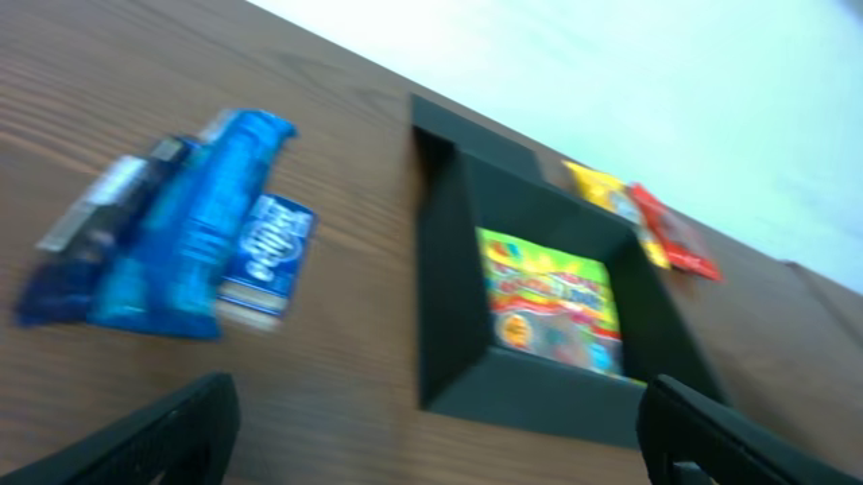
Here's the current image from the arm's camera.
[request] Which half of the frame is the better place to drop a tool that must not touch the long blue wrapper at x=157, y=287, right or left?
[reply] right
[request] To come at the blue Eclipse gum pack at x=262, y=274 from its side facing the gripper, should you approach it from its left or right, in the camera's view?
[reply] right
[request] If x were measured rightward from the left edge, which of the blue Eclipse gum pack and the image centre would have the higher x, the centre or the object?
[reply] the centre
